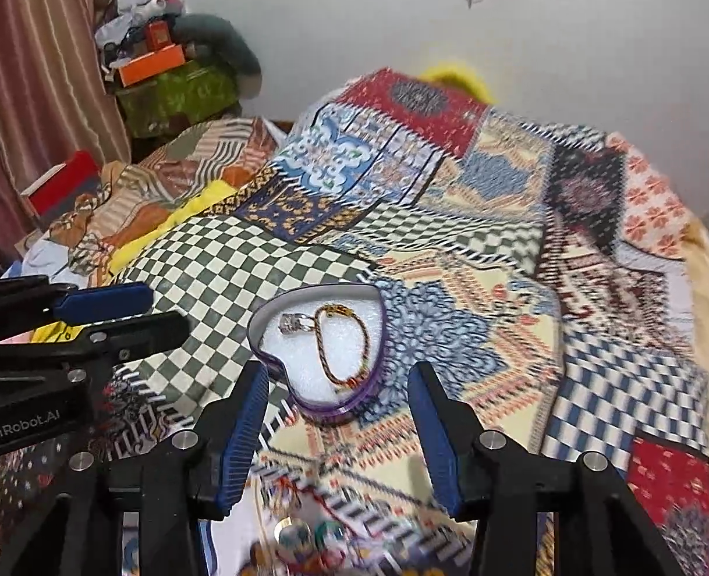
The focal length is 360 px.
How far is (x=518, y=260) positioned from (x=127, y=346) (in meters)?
0.326

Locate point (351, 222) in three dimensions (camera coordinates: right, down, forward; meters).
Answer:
(-0.003, -0.075, 0.408)

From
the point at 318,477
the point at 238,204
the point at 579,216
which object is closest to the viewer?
the point at 318,477

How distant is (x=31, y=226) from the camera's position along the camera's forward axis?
3.717ft

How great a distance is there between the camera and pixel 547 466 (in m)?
0.065

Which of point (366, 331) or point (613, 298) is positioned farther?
point (613, 298)

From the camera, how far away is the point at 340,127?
525 mm

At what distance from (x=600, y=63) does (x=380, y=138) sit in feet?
3.395

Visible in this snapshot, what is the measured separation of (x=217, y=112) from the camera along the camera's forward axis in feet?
4.868

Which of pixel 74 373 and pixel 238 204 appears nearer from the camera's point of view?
pixel 74 373

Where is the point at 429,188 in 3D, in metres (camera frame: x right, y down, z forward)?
(0.110, -0.144, 0.500)

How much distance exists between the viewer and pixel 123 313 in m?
0.163

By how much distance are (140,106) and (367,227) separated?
4.984ft

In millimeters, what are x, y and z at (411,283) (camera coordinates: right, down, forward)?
(48, -4, 298)

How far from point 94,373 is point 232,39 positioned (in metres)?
1.652

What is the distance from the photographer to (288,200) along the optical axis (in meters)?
0.425

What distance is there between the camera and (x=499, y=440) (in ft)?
0.243

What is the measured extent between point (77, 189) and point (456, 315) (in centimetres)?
123.4

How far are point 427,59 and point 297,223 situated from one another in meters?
1.160

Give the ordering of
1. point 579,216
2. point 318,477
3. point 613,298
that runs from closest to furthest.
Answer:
point 318,477
point 613,298
point 579,216

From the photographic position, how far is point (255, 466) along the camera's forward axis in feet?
0.672

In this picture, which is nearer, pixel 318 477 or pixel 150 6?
pixel 318 477

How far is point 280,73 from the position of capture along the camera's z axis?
1.432 metres
